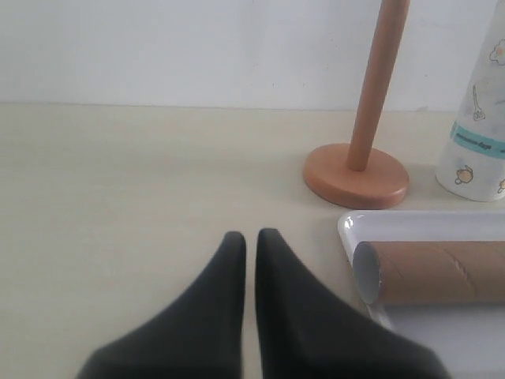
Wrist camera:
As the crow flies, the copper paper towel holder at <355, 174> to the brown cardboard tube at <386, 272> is 8 in.
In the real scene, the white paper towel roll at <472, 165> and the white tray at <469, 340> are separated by 9 in, point to point.
